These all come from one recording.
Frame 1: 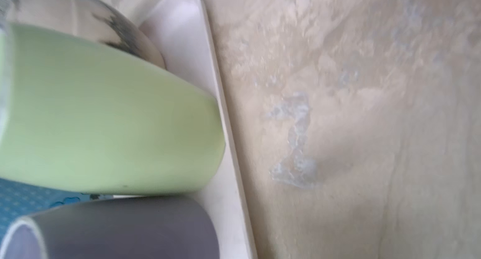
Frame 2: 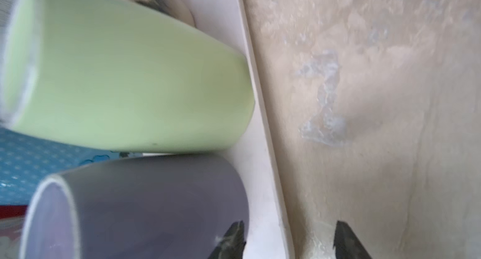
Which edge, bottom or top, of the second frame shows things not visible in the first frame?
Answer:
bottom
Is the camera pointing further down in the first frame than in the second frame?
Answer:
no
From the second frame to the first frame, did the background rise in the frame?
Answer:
no
